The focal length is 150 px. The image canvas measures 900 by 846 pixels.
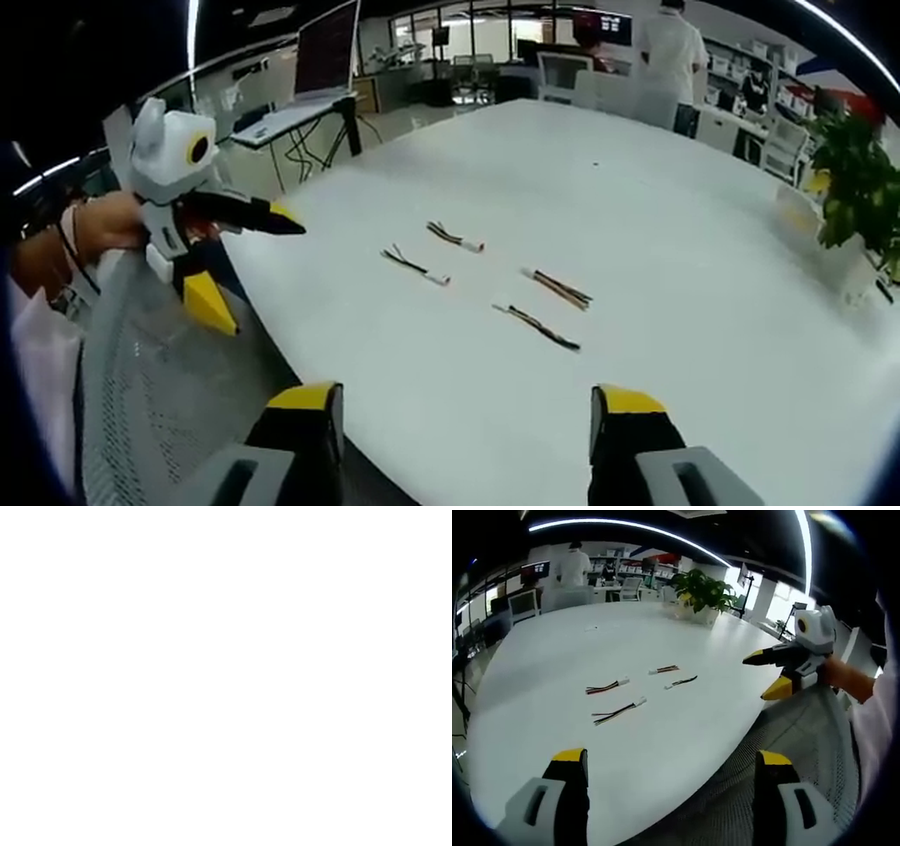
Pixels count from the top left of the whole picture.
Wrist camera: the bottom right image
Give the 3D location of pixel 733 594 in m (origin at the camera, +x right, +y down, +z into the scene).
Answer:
(0.333, -0.514, 0.693)

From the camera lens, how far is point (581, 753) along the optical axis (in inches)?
3.16

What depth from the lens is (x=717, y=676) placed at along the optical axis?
15.12 inches

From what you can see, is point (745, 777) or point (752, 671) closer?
point (745, 777)

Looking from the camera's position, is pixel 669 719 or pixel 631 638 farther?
pixel 631 638

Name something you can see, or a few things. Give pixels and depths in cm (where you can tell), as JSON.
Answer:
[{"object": "dark cable", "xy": [681, 681]}, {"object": "plant", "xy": [702, 593], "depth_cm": 66.6}, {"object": "white plug", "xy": [640, 701], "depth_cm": 26.3}, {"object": "white table", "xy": [557, 720], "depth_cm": 18.3}]

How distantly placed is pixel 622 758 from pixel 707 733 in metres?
0.142

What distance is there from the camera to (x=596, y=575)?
3122 millimetres

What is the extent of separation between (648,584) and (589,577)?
196.6 centimetres

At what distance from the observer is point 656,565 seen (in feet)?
11.097

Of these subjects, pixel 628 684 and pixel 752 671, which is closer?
pixel 628 684

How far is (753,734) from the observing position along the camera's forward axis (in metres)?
0.247

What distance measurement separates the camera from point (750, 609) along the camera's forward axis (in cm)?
413.7

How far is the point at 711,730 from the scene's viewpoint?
0.796ft

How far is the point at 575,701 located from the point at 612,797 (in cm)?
17.8

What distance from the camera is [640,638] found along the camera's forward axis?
46.9cm

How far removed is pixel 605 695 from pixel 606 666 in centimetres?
9.7

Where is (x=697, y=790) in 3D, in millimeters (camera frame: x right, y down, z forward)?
(28, 141, 158)
